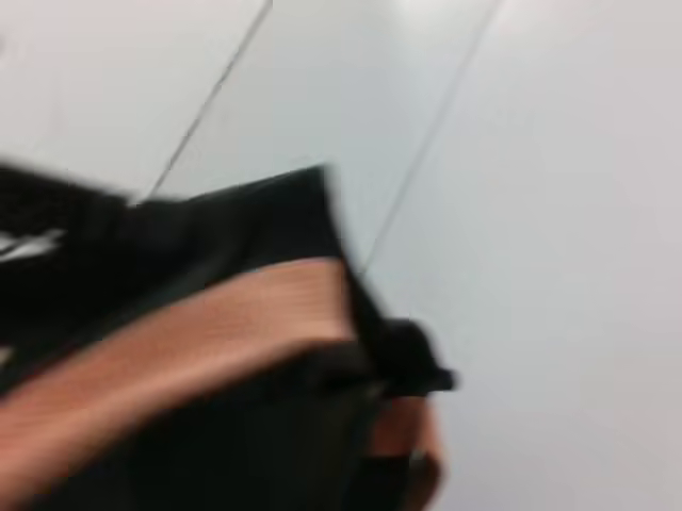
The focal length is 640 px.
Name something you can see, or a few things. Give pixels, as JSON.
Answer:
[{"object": "bag", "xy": [161, 235]}, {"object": "strap", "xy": [182, 352]}]

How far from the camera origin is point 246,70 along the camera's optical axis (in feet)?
2.307

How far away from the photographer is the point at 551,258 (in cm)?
49.2

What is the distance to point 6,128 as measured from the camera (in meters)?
0.749

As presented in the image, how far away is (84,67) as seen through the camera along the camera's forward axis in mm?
746

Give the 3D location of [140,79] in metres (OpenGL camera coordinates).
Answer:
(-0.235, 0.201, -0.734)

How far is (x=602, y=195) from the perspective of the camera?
1.630 ft

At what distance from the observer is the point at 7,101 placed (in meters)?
0.740

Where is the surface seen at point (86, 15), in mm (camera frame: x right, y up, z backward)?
(-300, 278, -749)

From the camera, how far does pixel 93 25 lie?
74.9cm

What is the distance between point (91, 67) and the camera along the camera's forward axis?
0.745 m
